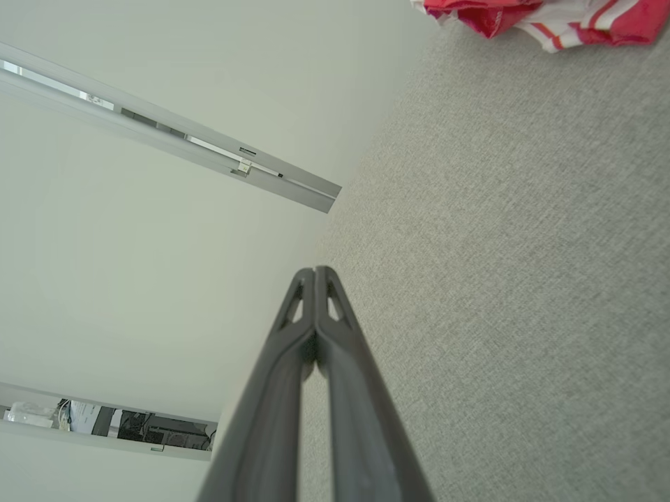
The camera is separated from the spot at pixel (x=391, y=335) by 25.6 cm.
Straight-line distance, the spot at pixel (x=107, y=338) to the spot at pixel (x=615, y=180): 118.9 cm.
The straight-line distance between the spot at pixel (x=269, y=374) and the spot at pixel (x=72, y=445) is 119.6 cm.
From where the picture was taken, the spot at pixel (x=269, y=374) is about 6.7 cm away.
